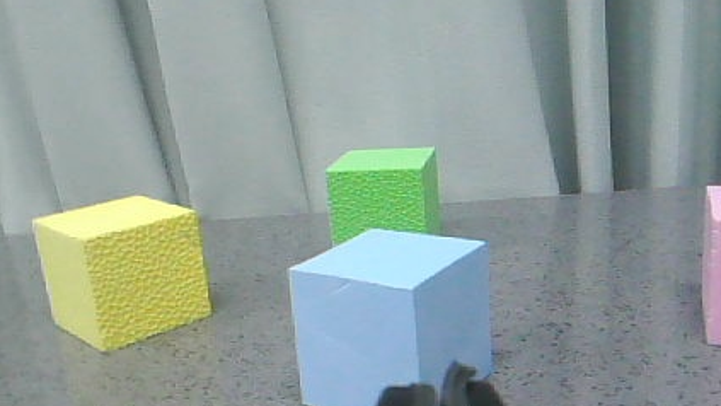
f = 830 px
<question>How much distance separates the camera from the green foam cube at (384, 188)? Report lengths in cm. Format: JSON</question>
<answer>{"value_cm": 50.5}</answer>
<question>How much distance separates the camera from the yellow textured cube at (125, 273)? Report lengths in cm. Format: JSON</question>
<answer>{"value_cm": 41.5}</answer>
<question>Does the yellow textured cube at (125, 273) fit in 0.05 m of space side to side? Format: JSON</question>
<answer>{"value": false}</answer>
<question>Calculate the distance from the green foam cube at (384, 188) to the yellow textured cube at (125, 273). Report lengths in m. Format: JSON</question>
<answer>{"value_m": 0.160}</answer>
